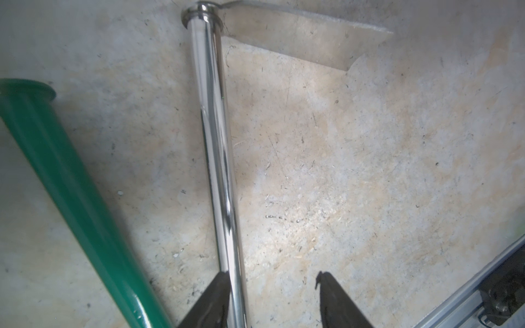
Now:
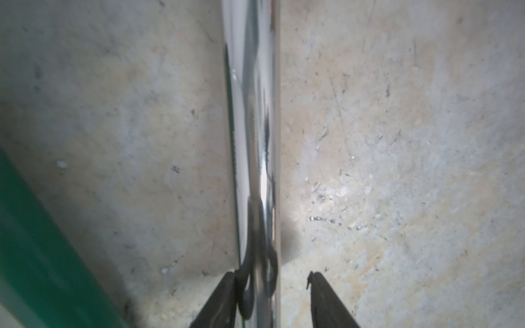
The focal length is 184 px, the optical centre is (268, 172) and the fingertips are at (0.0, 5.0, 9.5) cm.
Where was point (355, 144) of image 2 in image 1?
[287, 170]
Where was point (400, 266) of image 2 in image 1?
[331, 246]
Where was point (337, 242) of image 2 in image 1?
[285, 231]
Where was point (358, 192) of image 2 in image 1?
[294, 198]
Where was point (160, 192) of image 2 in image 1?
[174, 205]
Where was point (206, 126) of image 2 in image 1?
[200, 167]
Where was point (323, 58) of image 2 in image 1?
[263, 127]
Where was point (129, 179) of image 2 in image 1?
[156, 199]
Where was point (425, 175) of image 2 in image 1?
[335, 185]
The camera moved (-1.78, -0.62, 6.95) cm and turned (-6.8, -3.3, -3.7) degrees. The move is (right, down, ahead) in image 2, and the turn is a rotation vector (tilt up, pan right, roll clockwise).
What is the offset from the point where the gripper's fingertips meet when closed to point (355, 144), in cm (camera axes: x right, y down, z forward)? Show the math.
Match in image 1: (287, 170)
Lens distortion: small
Without the rotation = (287, 170) rotated by (6.8, 3.3, 3.7) degrees = (299, 150)
Parallax in x = 299 - 355 = -56 px
Pixels from centre = 299 - 268 = 31 px
Depth = (focal length * move right - pixels from centre * move ahead) / parallax = (184 * (-1.78) - 31 * 6.95) / (-56) = (-327.52 - 215.45) / (-56) = -542.97 / (-56) = 9.7 cm
Right of the camera = (x - centre x) * depth / focal length = (355 - 268) * 9.7 / 184 = 4.6 cm
Down from the camera = (y - centre y) * depth / focal length = (144 - 172) * 9.7 / 184 = -1.5 cm
From the fingertips = (right, down, depth) - fingertips = (4.6, -1.5, 9.7) - (0.0, 5.0, 9.5) = (4.6, -6.5, 0.2) cm
Would closing now pinch that exact spot? no
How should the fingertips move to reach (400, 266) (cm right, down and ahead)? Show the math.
Match in image 1: (331, 246)
Lens distortion: small
Without the rotation = (331, 246) rotated by (6.8, 3.3, 3.7) degrees = (336, 227)
Parallax in x = 336 - 400 = -64 px
Pixels from centre = 336 - 268 = 68 px
Depth = (focal length * move right - pixels from centre * move ahead) / parallax = (184 * (-1.78) - 68 * 6.95) / (-64) = (-327.52 - 472.6) / (-64) = -800.12 / (-64) = 12.5 cm
Right of the camera: about 9.0 cm
Down from the camera: about 6.0 cm
From the fingertips = (right, down, depth) - fingertips = (9.0, 6.0, 12.5) - (0.0, 5.0, 9.5) = (9.0, 1.0, 3.0) cm
Would closing now pinch that exact spot? no
